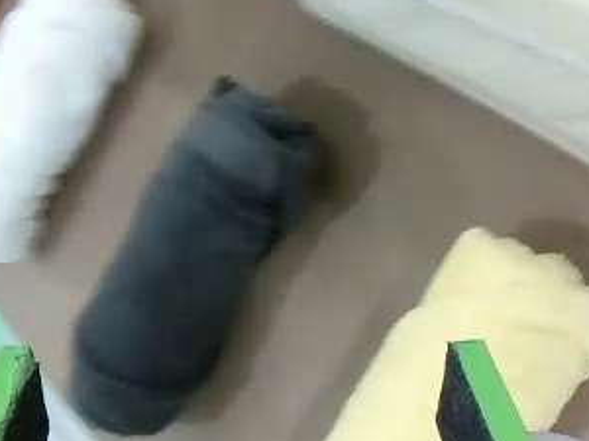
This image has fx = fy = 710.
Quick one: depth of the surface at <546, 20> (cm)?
I'd estimate 34.1 centimeters.
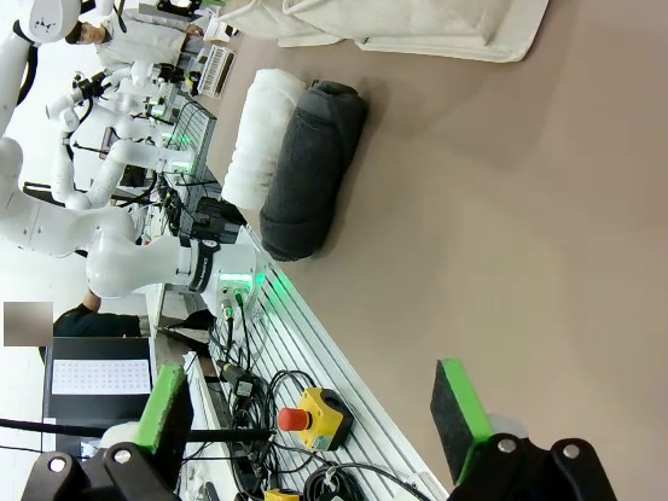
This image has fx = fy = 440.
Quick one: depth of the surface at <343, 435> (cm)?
I'd estimate 65.6 centimeters.
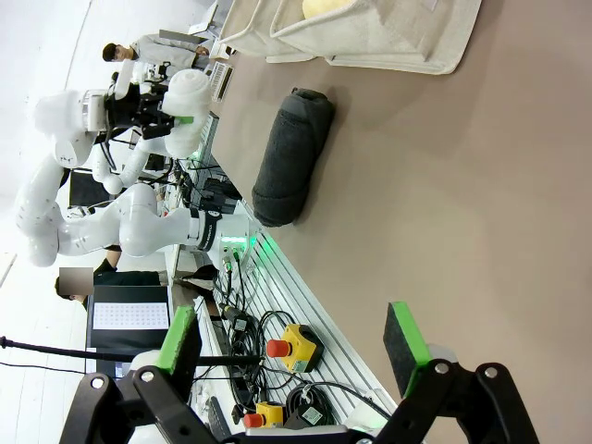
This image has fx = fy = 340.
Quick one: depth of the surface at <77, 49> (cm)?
I'd estimate 333.4 centimeters.
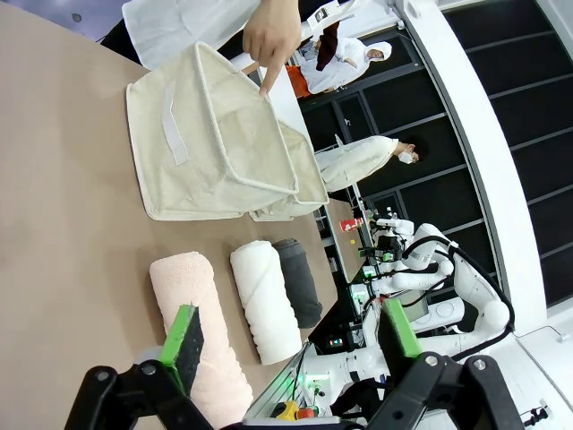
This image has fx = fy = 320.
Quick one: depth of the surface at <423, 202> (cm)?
I'd estimate 393.6 centimeters.
